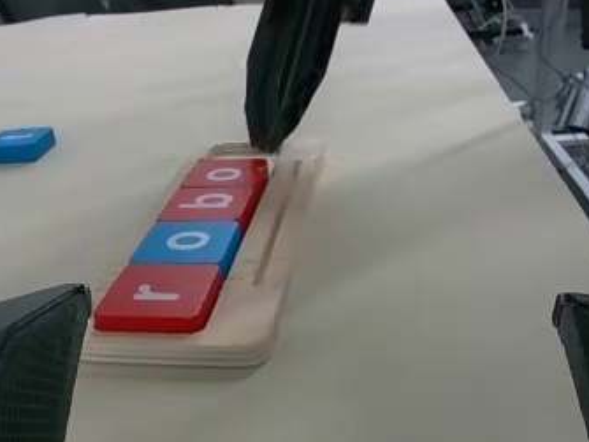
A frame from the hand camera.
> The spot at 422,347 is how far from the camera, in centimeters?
I'd estimate 18.6 centimeters.
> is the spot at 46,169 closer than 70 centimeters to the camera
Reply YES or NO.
YES
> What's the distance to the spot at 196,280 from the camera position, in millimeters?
Roughly 201 millimeters from the viewpoint.
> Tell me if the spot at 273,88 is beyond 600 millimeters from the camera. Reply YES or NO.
NO
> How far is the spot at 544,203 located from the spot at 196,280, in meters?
0.142 meters
